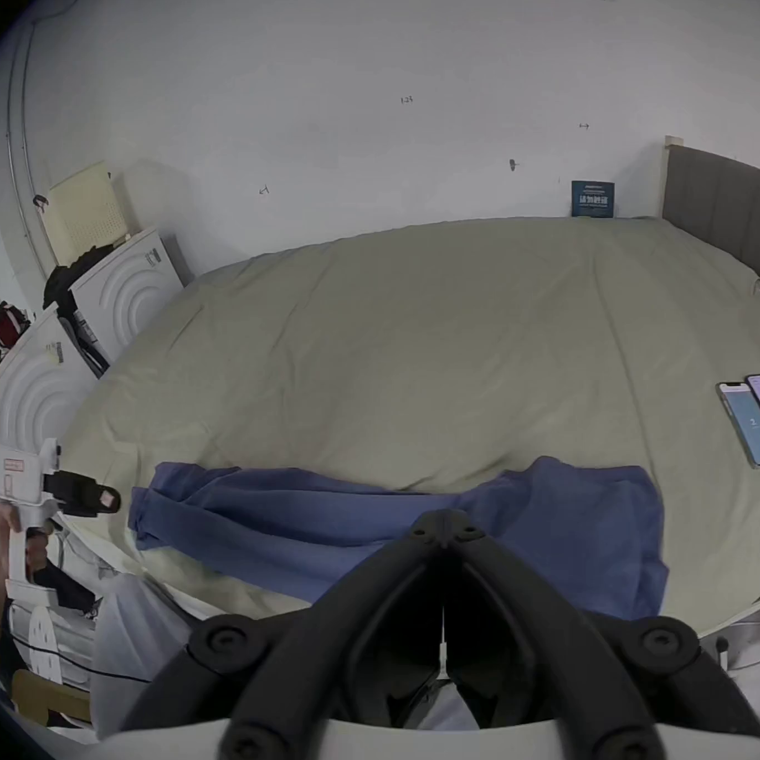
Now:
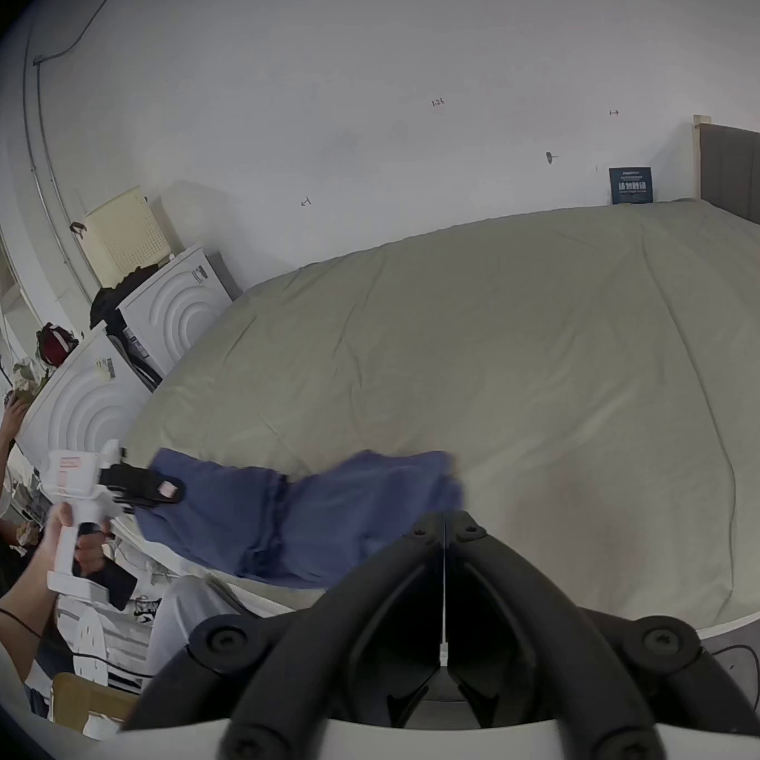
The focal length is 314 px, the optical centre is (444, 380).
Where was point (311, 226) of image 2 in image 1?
[267, 215]
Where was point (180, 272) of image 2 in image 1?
[134, 254]
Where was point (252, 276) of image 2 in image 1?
[205, 262]
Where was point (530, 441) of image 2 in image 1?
[454, 457]
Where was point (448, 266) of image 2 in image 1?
[395, 268]
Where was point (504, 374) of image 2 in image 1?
[435, 386]
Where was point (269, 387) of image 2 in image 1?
[207, 383]
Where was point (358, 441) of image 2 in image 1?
[285, 447]
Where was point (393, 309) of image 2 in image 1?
[334, 309]
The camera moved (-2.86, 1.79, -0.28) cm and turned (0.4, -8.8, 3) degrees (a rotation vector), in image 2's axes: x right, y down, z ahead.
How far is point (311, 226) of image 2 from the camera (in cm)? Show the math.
Match in image 1: (267, 215)
Lens distortion: too large to triangulate
Depth ≈ 118.3 cm
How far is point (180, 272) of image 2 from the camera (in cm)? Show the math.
Match in image 1: (134, 254)
Lens distortion: too large to triangulate
Depth ≈ 102.9 cm
